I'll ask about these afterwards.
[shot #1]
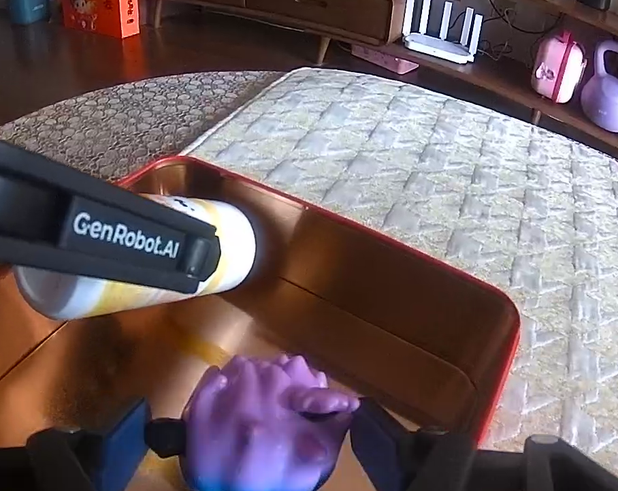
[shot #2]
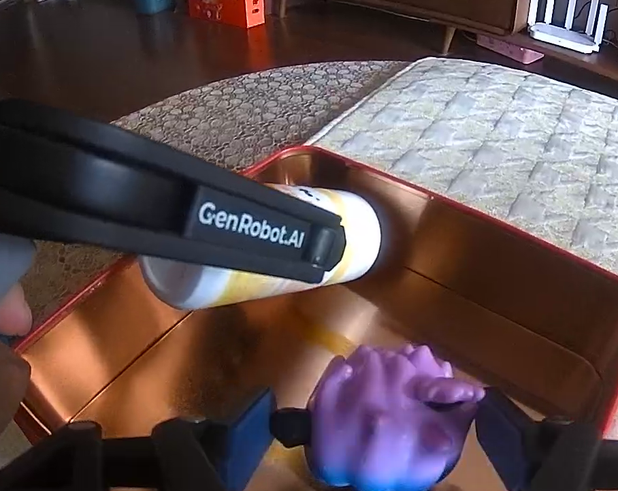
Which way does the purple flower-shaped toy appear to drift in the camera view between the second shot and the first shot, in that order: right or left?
left
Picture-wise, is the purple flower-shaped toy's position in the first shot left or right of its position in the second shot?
left
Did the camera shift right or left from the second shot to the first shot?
right
